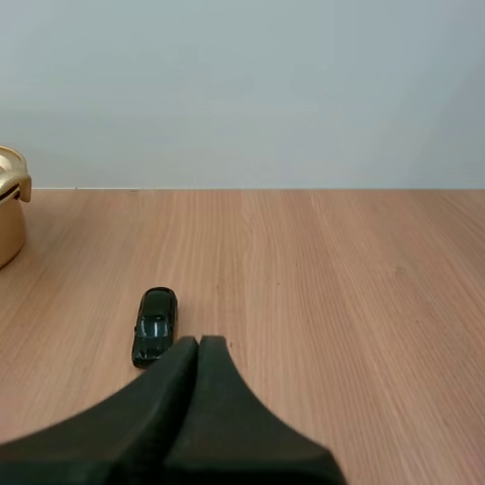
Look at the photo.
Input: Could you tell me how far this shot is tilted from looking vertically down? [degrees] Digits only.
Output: 56
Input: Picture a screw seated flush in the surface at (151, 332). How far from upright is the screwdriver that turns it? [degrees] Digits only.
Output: 13
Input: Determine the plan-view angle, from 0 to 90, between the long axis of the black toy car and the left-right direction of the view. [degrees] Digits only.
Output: 88
